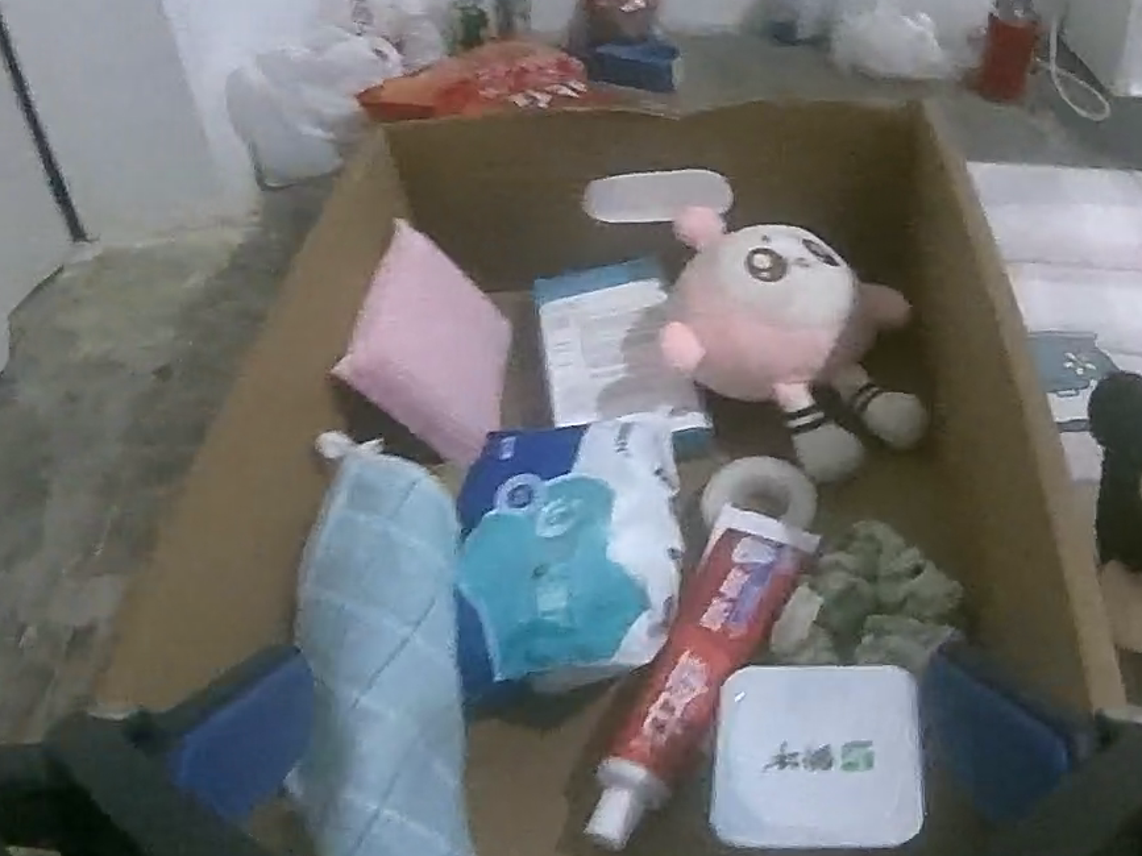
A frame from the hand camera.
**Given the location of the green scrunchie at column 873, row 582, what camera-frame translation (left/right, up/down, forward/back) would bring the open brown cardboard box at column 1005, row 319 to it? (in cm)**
4.0 left; 9.6 down; 3.2 forward

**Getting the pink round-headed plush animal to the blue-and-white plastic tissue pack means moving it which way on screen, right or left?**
left

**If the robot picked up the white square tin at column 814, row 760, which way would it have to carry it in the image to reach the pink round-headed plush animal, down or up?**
up

